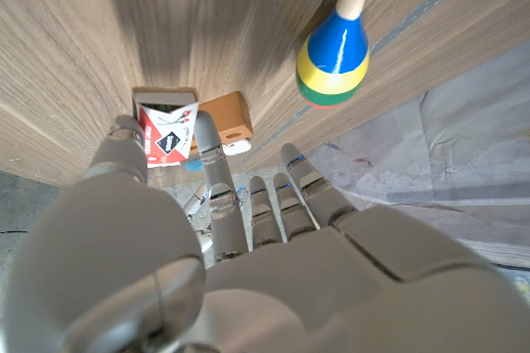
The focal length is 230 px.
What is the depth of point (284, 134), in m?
0.508
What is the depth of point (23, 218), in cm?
77.0
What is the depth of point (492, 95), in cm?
34.9
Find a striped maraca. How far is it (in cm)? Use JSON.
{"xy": [332, 51], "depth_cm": 16.2}
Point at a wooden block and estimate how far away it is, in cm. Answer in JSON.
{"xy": [229, 116], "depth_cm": 26.7}
